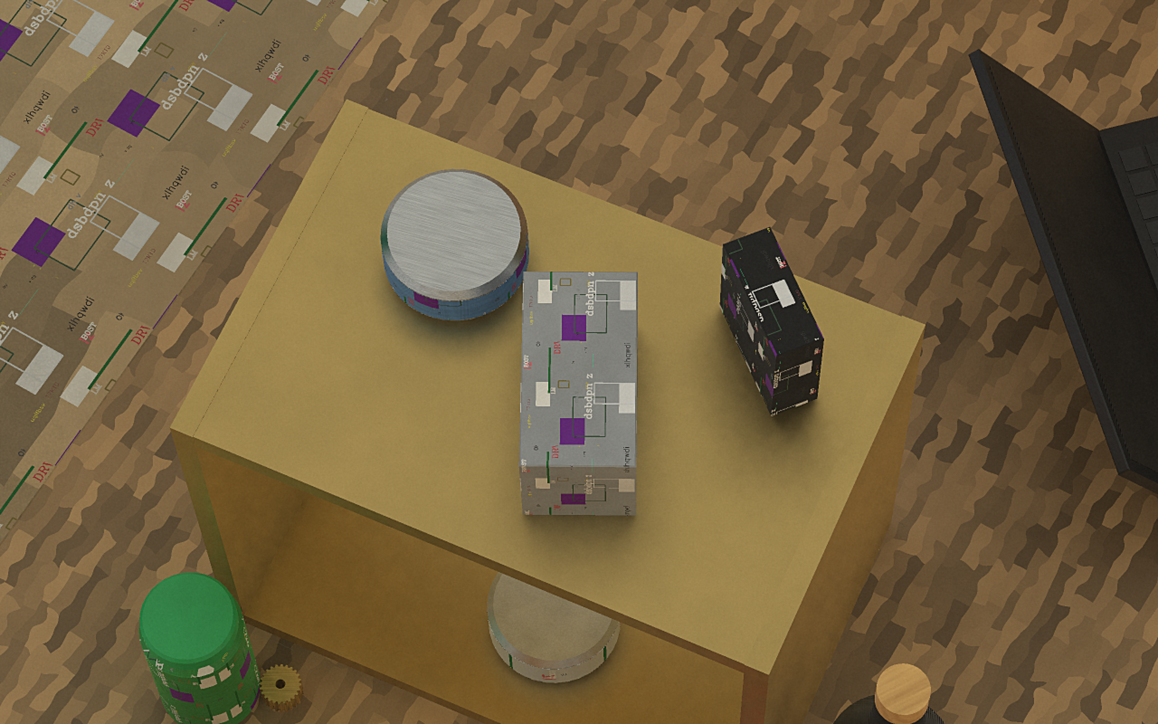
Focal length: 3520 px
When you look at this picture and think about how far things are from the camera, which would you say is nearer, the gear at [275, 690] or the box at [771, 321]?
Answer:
box
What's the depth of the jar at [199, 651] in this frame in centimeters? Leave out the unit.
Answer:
214
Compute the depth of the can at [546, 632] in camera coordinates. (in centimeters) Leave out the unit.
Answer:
223
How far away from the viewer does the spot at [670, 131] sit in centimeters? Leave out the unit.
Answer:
243
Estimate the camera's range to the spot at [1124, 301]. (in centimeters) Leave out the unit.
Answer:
229
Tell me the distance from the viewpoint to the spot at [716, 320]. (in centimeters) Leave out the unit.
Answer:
204
